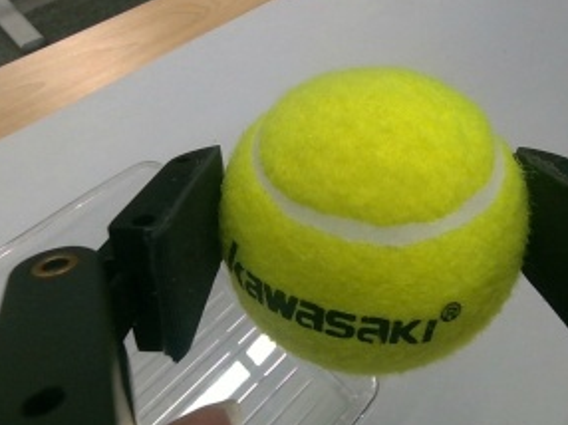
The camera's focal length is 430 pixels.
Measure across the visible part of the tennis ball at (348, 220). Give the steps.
Actual size ≈ 6.7 cm
Endpoints: (221, 220), (527, 220)
Size in pixels = 527 - 221 = 306 px
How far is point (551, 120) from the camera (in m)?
0.357
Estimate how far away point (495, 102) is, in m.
0.362
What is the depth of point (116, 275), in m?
0.077
